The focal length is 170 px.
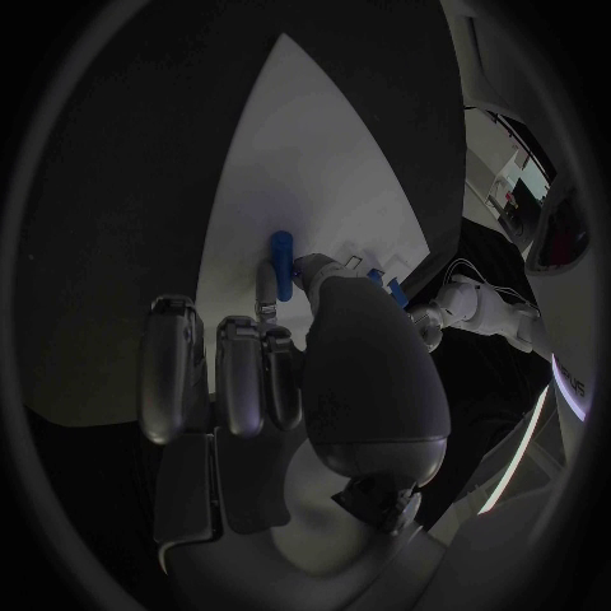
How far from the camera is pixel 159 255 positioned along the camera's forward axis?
0.260 ft

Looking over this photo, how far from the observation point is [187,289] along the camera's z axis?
0.348 ft

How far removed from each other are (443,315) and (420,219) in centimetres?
30.0

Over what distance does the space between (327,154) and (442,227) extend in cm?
29.7

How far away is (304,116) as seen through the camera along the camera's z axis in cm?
6.2

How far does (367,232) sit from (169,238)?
15.3 cm

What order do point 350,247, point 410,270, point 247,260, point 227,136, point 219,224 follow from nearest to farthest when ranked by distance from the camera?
point 227,136, point 219,224, point 247,260, point 350,247, point 410,270

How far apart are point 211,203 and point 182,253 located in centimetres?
3.3

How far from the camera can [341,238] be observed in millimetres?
138

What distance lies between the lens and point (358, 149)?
0.279 feet

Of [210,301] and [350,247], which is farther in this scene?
[350,247]

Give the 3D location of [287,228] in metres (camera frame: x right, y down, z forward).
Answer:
(-0.009, -0.040, 0.107)

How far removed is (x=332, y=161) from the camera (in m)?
0.09

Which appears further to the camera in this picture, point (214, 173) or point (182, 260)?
point (182, 260)

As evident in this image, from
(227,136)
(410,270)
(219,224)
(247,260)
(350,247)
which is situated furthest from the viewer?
(410,270)

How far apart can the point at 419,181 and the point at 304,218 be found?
0.12 metres

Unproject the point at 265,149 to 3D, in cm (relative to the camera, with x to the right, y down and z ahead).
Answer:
(-1.6, -5.8, 6.7)

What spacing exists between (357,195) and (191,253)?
0.12 m

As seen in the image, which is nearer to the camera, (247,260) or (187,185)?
(187,185)

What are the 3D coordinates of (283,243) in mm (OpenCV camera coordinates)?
(-11, -30, 104)

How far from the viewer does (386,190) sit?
119mm

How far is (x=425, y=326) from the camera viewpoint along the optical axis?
0.35 meters

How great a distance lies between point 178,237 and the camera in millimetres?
80
